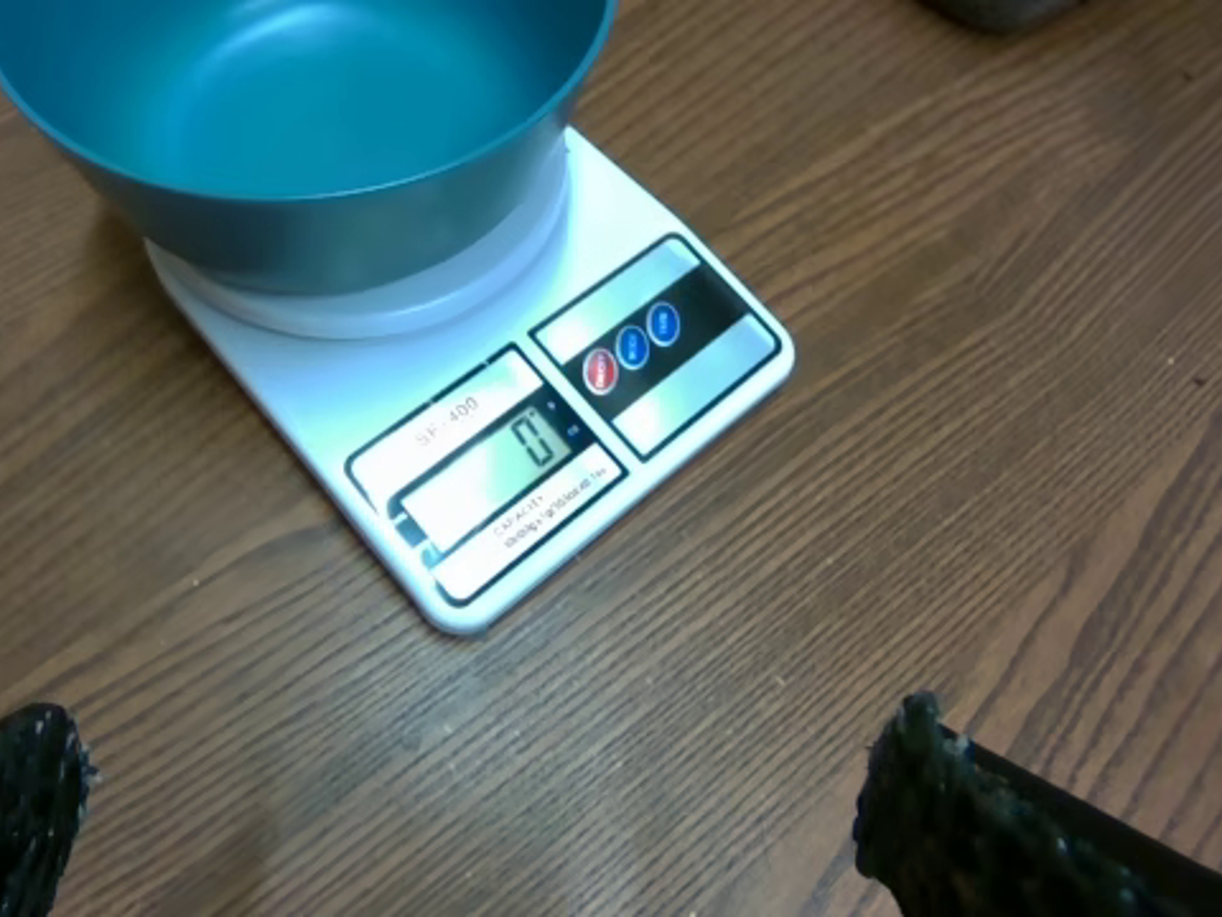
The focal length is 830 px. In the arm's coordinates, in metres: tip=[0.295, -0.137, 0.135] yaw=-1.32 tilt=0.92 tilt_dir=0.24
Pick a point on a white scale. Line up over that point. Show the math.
White scale: pixel (495, 393)
Going straight down, the gripper lands at: (473, 819)
Error right in the picture ≈ 0.004 m
Error up in the picture ≈ 0.120 m
Picture right, in the arm's axes = (cos(yaw), sin(yaw)) = (cos(-1.32), sin(-1.32)) = (0.248, -0.969)
Picture up, in the arm's axes = (-sin(yaw), cos(yaw)) = (0.969, 0.248)
Move = error right × picture right + error up × picture up = 0.004 × (0.248, -0.969) + 0.120 × (0.969, 0.248) = (0.117, 0.026) m
Target = tip + move = (0.295, -0.137) + (0.117, 0.026) = (0.412, -0.111) m
Length of the move = √(0.117² + 0.026²) = 0.120 m
Already lined up (within 0.02 m)? 0.120 ≥ 0.02, so no
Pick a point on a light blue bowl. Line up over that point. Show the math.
Light blue bowl: pixel (314, 141)
Going straight down, the gripper lands at: (473, 819)
Error right in the picture ≈ -0.057 m
Error up in the picture ≈ 0.201 m
Picture right, in the arm's axes = (cos(yaw), sin(yaw)) = (cos(-1.32), sin(-1.32)) = (0.248, -0.969)
Picture up, in the arm's axes = (-sin(yaw), cos(yaw)) = (0.969, 0.248)
Move = error right × picture right + error up × picture up = -0.057 × (0.248, -0.969) + 0.201 × (0.969, 0.248) = (0.181, 0.105) m
Target = tip + move = (0.295, -0.137) + (0.181, 0.105) = (0.476, -0.032) m
Length of the move = √(0.181² + 0.105²) = 0.209 m
Already lined up (within 0.02 m)? 0.209 ≥ 0.02, so no
